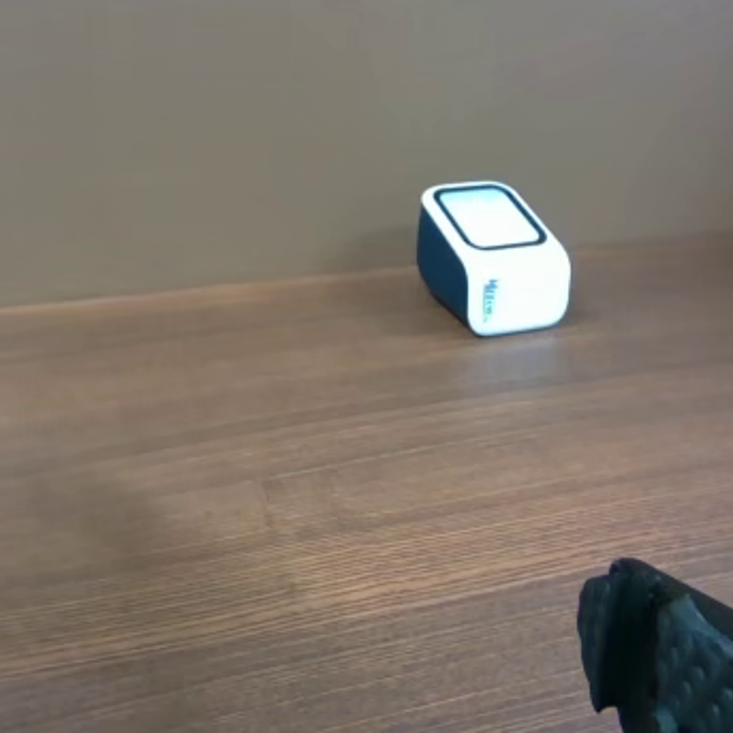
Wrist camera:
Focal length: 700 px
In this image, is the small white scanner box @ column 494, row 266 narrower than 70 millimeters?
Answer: nope
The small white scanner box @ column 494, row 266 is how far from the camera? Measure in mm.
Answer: It's 518 millimeters away.
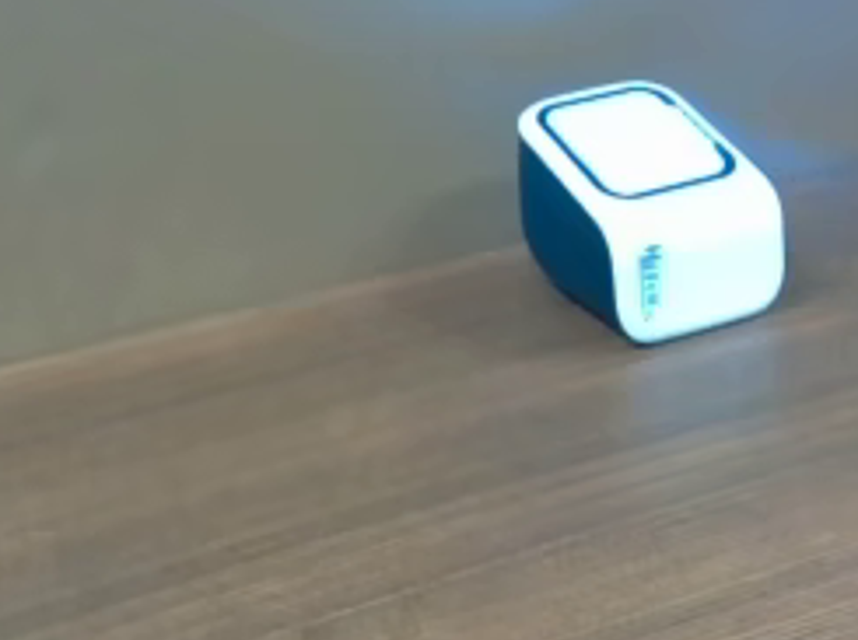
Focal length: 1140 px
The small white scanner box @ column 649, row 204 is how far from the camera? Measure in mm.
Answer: It's 505 millimeters away.
